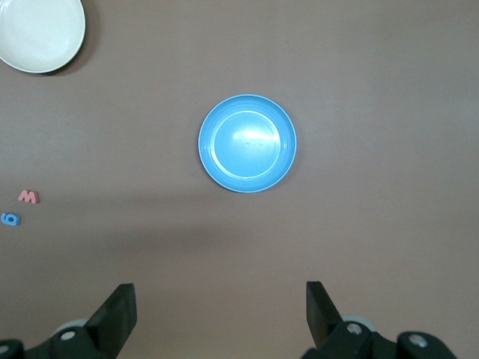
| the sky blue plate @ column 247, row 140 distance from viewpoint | 59.9cm |
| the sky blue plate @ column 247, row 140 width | 19.7cm |
